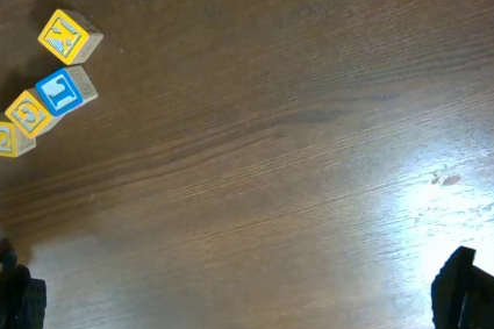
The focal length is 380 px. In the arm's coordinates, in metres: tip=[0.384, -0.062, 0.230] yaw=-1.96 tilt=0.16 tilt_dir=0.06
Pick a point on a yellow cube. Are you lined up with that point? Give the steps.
Yellow cube: pixel (28, 113)
Where the gripper would land: (240, 112)
Gap right in the image ≈ -0.172 m
Gap up in the image ≈ 0.002 m
Image right, in the arm's axes = (cos(yaw), sin(yaw)) = (cos(-1.96), sin(-1.96)) = (-0.379, -0.925)
Image up, in the arm's axes = (-sin(yaw), cos(yaw)) = (0.925, -0.379)
Move = gap right × image right + gap up × image up = -0.172 × (-0.379, -0.925) + 0.002 × (0.925, -0.379) = (0.067, 0.158) m
Goal = tip + move = (0.384, -0.062) + (0.067, 0.158) = (0.451, 0.096) m
Distance to move = √(0.067² + 0.158²) = 0.172 m
Lined up (within 0.02 m)? 0.172 ≥ 0.02, so no
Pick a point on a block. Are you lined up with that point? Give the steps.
Block: pixel (5, 141)
Where the gripper would land: (240, 112)
Gap right in the image ≈ -0.197 m
Gap up in the image ≈ -0.023 m
Image right, in the arm's axes = (cos(yaw), sin(yaw)) = (cos(-1.96), sin(-1.96)) = (-0.379, -0.925)
Image up, in the arm's axes = (-sin(yaw), cos(yaw)) = (0.925, -0.379)
Move = gap right × image right + gap up × image up = -0.197 × (-0.379, -0.925) + (-0.023) × (0.925, -0.379) = (0.053, 0.191) m
Goal = tip + move = (0.384, -0.062) + (0.053, 0.191) = (0.437, 0.129) m
Distance to move = √(0.053² + 0.191²) = 0.198 m
Lined up (within 0.02 m)? 0.198 ≥ 0.02, so no
